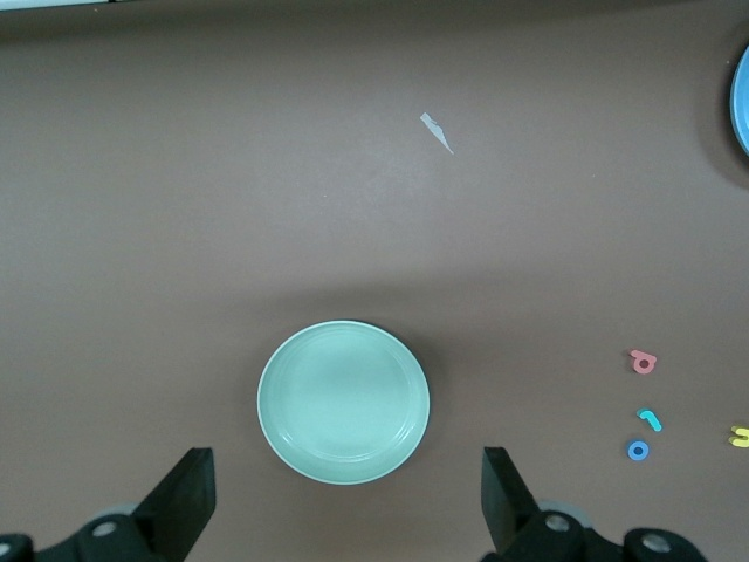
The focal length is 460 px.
end effector line-up move for the white scrap (centimetres; count left and up as positive): [-6.5, 21.7]
sideways alignment to the plate at (342, 391) (centimetres; count left as positive): 3.3
remaining gripper advance to the plate at (342, 391) (centimetres): 37.0
end effector advance needed to reach the white scrap (centimetres): 36.1
